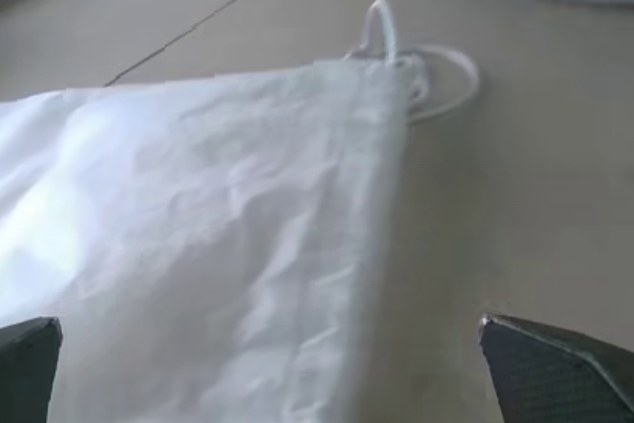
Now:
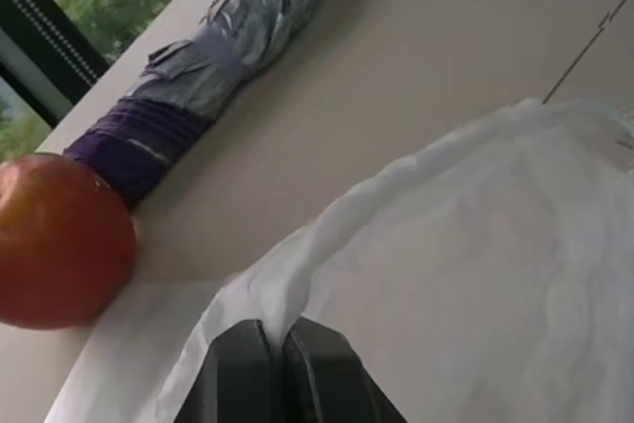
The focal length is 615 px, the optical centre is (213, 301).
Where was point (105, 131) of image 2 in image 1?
out of view
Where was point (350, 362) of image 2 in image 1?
on the gripper
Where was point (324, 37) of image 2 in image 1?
out of view
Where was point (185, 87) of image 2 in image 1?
out of view
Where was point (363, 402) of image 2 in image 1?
on the gripper
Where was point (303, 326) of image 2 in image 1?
on the gripper
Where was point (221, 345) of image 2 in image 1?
on the gripper
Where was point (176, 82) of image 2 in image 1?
out of view
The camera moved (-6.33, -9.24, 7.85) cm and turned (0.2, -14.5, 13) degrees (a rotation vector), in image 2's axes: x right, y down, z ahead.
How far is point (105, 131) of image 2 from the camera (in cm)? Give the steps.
In image 1: out of view, so can't triangulate
Depth: about 32.8 cm
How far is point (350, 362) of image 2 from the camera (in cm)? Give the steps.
In image 1: it moves with the camera, so can't triangulate
Depth: about 7.6 cm
